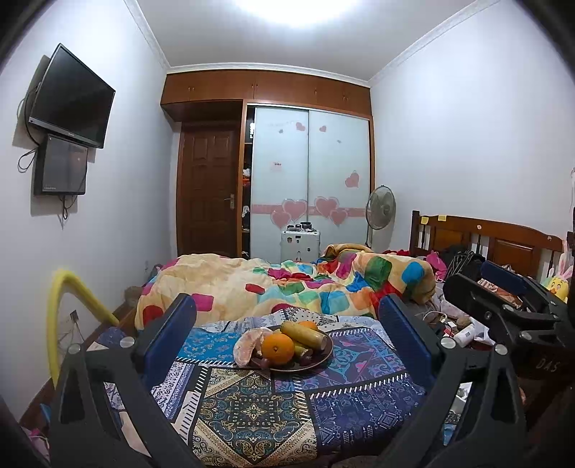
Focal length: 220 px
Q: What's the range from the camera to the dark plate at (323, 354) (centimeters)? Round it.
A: That's 41 centimeters.
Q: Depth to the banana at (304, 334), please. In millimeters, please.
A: Estimated at 416 millimeters.
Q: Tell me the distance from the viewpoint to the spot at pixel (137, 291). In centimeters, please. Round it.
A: 162 centimeters, roughly.
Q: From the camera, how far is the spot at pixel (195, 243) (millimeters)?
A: 2778 millimeters.
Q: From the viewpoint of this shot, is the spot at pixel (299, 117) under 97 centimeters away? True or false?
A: False
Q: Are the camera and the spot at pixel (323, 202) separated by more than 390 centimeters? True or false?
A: False
